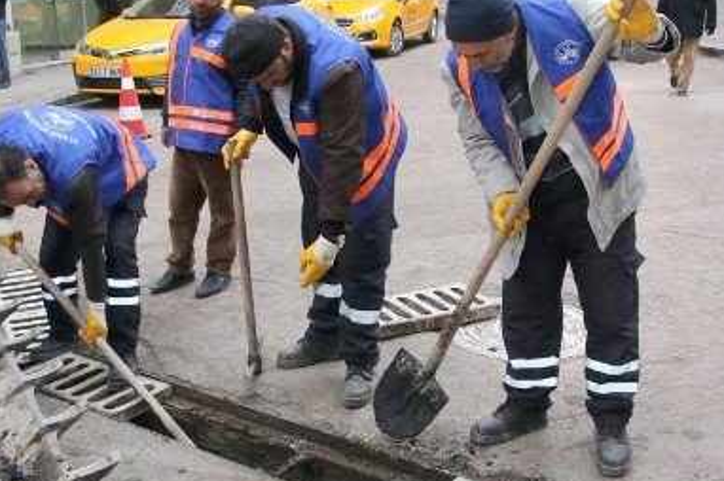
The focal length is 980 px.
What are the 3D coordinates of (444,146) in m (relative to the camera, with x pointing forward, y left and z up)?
(9.02, -0.75, 0.86)

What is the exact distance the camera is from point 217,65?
5.03 meters

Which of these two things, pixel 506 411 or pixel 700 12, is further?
pixel 700 12

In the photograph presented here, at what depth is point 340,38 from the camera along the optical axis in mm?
3718

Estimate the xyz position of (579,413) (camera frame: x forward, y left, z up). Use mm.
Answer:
(3860, -844, -675)

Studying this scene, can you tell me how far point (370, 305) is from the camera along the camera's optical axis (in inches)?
160

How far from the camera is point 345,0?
15892mm

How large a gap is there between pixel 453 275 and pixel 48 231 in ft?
7.33

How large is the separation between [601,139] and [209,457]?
1769mm

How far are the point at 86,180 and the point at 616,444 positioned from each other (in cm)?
217

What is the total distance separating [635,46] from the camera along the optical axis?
10.5 ft

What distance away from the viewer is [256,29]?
11.2 ft

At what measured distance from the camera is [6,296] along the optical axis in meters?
5.10

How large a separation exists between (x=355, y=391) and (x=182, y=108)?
1.94 m

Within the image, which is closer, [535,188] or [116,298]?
[535,188]

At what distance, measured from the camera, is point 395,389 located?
3596 millimetres

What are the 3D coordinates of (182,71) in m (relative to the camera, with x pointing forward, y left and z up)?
(5.15, 0.95, 0.90)

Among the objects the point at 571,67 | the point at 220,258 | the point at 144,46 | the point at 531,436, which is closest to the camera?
the point at 571,67

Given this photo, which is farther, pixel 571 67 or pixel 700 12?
pixel 700 12

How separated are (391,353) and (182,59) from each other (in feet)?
6.42

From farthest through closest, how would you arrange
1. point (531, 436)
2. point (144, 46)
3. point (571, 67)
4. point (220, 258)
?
1. point (144, 46)
2. point (220, 258)
3. point (531, 436)
4. point (571, 67)

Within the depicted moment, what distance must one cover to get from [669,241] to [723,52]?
36.5 feet

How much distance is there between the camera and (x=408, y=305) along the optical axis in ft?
16.2
